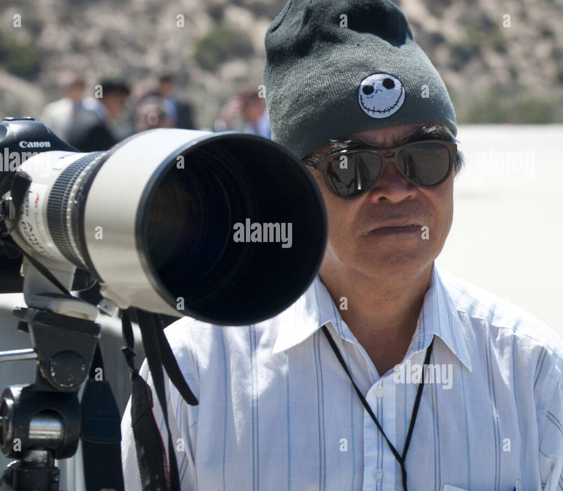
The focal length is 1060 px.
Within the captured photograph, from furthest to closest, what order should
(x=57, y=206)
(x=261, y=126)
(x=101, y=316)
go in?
(x=261, y=126)
(x=101, y=316)
(x=57, y=206)

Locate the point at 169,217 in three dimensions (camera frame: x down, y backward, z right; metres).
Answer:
(-0.04, -1.65, -0.17)

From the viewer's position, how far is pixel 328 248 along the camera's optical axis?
2354 mm

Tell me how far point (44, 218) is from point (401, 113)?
0.88m

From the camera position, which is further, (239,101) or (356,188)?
(239,101)

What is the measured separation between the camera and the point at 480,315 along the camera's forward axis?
2.32 meters

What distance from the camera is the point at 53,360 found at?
1.74 meters

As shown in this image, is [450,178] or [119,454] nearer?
[119,454]

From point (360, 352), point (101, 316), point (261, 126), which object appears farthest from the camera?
point (261, 126)

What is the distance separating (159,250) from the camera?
1616 mm

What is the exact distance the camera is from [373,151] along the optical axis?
2.27 m

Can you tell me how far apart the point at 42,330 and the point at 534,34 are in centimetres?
6826

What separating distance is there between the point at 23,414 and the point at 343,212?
868mm

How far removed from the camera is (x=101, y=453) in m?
1.75

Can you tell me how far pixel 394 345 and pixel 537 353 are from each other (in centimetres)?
31

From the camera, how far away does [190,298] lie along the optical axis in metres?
1.61

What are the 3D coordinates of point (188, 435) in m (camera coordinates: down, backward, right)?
(0.39, -2.15, -0.19)

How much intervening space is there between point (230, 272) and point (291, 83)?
2.74ft

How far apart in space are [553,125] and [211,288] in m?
41.8

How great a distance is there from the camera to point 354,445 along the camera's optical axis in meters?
2.12

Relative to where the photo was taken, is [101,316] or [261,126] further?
[261,126]

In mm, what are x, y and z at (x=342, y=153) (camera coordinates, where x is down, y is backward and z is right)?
(-196, -2267, 130)

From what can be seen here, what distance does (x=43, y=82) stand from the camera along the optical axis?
5496 centimetres
